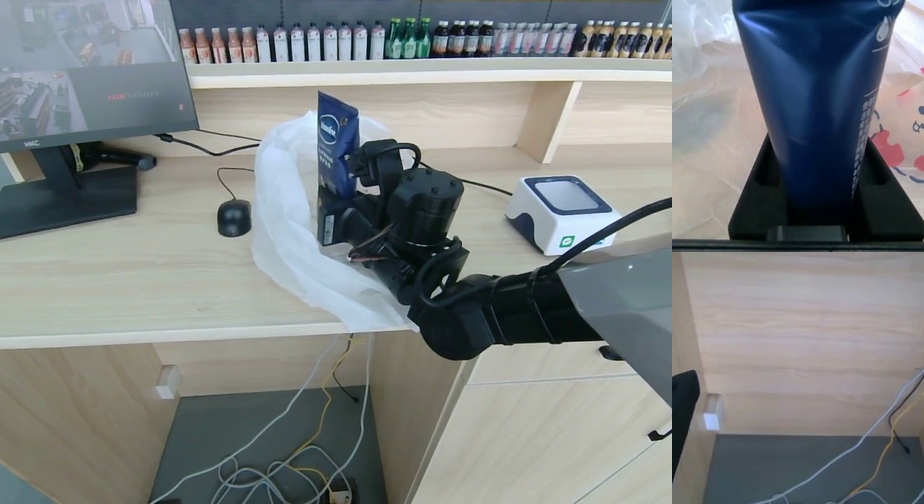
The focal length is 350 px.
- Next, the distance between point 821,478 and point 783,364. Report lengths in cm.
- ~38.5 centimeters.
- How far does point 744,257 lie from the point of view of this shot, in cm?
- ~78.6 centimeters.
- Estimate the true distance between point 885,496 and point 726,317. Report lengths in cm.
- ~69.7 centimeters.
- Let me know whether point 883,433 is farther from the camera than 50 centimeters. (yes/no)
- Yes.
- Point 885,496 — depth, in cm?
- ~107.2 centimeters.
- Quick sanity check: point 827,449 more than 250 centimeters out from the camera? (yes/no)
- No.
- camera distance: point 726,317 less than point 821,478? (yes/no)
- Yes.
